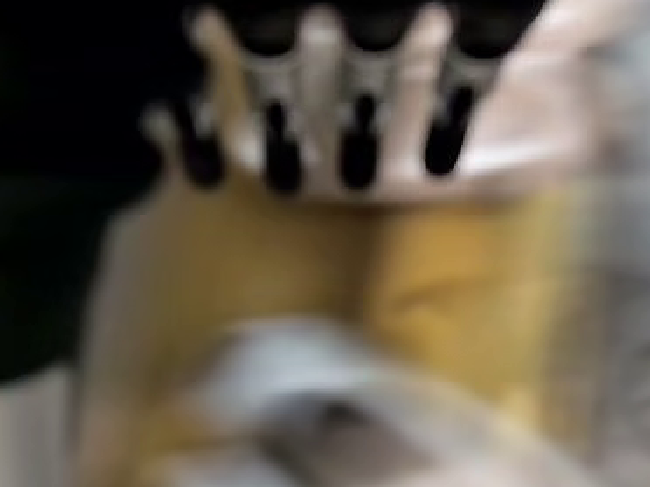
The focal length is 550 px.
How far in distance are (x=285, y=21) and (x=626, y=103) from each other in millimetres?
768

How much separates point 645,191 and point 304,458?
58.0 centimetres

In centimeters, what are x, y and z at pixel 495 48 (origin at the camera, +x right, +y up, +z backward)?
(3.2, 3.7, -10.5)

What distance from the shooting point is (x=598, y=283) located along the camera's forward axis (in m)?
0.66

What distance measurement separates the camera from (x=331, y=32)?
0.793ft

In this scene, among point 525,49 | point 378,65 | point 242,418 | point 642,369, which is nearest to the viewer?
point 378,65

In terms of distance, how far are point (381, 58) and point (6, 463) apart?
0.10 meters

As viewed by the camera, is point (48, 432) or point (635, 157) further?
point (635, 157)

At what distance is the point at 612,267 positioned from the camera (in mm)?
663

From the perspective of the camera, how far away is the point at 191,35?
0.220ft

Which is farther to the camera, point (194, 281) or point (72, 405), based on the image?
point (194, 281)

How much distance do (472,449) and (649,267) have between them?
471mm

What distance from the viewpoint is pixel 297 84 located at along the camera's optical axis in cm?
13.3

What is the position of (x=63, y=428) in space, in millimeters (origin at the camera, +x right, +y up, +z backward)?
(-40, -29, -85)

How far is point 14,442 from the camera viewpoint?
0.259 feet

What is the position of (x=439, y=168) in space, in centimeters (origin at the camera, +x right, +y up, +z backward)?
(3.1, 2.0, -14.7)

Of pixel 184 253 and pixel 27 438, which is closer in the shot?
pixel 27 438

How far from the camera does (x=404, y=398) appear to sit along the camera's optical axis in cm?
30.1

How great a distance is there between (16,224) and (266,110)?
0.08 meters

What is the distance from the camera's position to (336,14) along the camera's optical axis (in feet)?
0.29

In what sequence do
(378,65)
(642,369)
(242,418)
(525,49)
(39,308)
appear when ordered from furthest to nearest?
(642,369) → (525,49) → (242,418) → (378,65) → (39,308)

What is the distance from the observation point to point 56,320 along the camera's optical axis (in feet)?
0.25

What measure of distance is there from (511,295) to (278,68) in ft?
0.94
